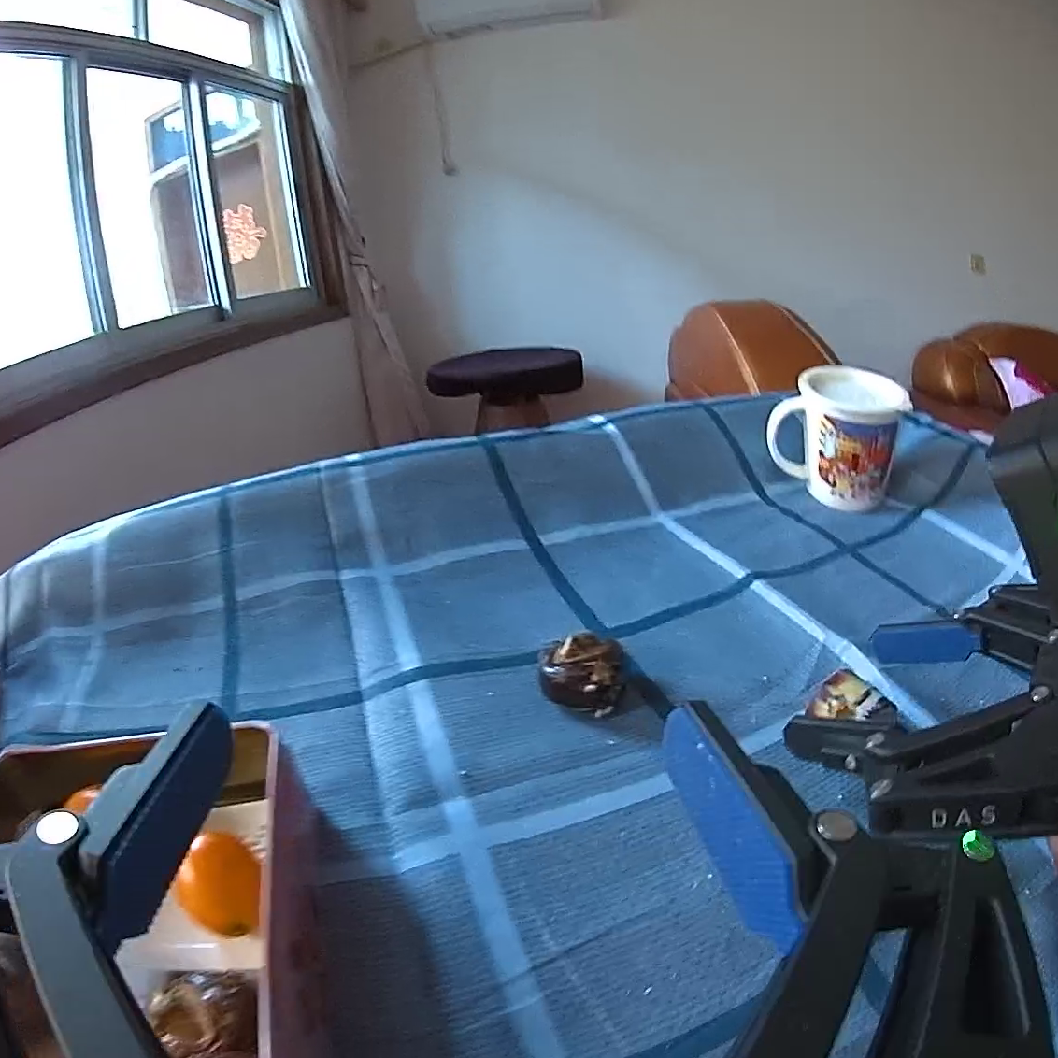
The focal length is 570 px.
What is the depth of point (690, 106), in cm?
167.5
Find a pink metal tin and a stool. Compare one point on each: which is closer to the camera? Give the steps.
Pink metal tin: pixel (291, 892), depth: about 15.1 cm
Stool: pixel (508, 378), depth: about 197.9 cm
Depths: 15.1 < 197.9
Closer: pink metal tin
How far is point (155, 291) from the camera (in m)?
1.401
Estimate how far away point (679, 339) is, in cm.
172.8
